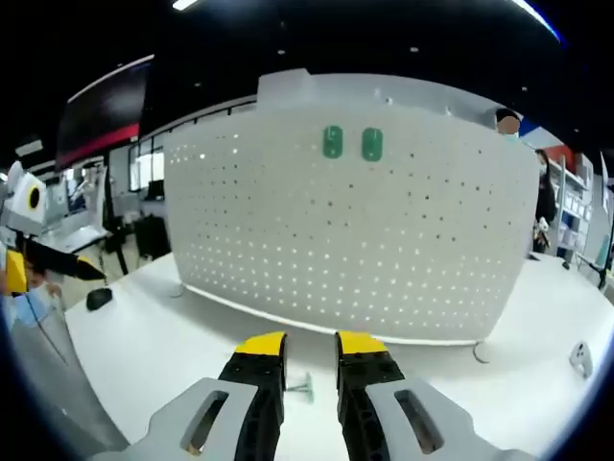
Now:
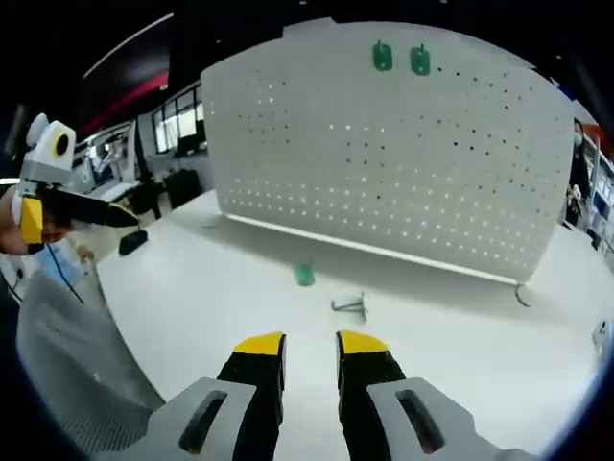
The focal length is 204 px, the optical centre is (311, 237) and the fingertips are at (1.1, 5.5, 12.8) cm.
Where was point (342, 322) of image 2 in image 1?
[293, 400]
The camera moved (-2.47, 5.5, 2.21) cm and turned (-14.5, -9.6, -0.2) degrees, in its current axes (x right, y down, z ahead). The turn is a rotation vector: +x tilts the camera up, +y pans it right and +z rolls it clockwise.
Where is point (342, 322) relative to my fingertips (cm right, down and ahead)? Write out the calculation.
In image 1: (293, 400)
Lens distortion: too large to triangulate
Depth: about 23.0 cm
Right of the camera: about 3.9 cm
Down from the camera: about 10.2 cm
Offset = (right, down, depth) - fingertips = (3.9, 10.2, 23.0) - (1.1, 5.5, 12.8) = (2.8, 4.7, 10.2) cm
Between the fingers? no
